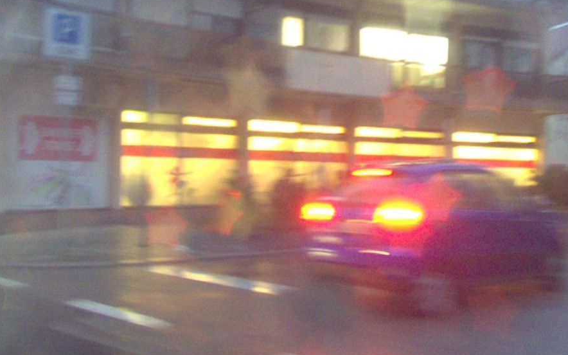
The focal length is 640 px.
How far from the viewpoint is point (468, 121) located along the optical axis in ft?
74.3

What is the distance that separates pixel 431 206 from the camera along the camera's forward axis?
244 inches

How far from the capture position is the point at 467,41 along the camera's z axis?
2233cm

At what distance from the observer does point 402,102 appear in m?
19.0

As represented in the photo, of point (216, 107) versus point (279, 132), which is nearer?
point (216, 107)

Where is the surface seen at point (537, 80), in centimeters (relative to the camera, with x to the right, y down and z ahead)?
(805, -302, 2148)

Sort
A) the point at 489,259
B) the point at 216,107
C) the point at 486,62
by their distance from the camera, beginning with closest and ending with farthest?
the point at 489,259 < the point at 216,107 < the point at 486,62

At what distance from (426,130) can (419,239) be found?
53.4ft

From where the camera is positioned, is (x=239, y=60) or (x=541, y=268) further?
(x=239, y=60)

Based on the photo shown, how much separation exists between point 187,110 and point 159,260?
276 inches

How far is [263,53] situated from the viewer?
16.9 meters

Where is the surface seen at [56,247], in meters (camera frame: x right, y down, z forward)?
(-4.52, 1.36, 12.33)

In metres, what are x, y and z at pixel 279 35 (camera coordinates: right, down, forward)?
(-0.14, -3.63, 16.91)

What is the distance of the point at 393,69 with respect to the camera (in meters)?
18.8

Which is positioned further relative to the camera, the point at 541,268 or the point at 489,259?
the point at 541,268

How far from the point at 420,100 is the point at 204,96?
21.3 feet

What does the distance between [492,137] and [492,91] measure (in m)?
2.64

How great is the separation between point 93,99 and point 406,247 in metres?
10.2

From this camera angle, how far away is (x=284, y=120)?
62.2 feet

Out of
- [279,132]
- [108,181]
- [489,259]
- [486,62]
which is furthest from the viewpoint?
[486,62]

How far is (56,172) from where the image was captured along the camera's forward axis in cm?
1442

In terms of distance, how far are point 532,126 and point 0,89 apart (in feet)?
59.8

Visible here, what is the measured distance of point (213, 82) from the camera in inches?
602
